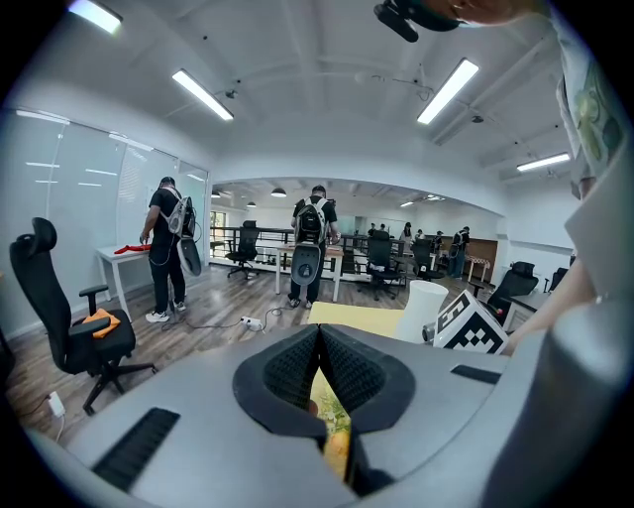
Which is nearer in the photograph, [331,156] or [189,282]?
[189,282]

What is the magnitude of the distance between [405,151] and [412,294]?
4.124m

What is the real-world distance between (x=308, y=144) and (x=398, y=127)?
89.77 inches

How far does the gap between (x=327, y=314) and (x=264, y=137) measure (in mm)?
4234

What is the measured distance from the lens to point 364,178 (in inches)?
122.18

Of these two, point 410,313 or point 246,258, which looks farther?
point 246,258

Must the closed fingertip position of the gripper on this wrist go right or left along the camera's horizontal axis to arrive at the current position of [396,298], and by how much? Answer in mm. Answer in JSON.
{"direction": "right", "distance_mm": 1480}

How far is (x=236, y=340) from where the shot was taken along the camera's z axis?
1.268 metres

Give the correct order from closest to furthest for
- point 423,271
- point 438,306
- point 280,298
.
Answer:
point 438,306 → point 280,298 → point 423,271

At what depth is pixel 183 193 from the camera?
253.9cm

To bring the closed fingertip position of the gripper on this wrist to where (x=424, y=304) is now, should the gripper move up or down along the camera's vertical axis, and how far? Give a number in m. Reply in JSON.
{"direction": "down", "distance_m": 0.053}

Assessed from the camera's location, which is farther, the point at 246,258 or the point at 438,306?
the point at 246,258

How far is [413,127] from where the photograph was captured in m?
2.654

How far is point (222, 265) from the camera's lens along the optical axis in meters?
3.634

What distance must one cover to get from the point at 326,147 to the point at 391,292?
349.6cm

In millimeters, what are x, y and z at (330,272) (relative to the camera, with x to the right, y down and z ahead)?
(309, 511, 3616)

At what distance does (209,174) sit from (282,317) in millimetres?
3951

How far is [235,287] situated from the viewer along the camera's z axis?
248.1 cm

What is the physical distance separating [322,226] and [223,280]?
7.764ft

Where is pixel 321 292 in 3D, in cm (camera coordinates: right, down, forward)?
(6.8, 74.3, 266.7)

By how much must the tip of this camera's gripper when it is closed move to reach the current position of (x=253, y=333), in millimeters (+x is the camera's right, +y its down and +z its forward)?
(-702, 833, 1307)

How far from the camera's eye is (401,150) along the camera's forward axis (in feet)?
9.603

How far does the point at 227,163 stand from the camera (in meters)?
3.272

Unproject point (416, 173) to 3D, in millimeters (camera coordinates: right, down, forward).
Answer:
(2370, -1881, 2968)

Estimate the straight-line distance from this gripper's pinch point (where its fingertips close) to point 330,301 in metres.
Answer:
2.373

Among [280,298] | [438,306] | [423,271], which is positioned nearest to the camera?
[438,306]

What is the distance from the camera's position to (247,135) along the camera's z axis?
3112mm
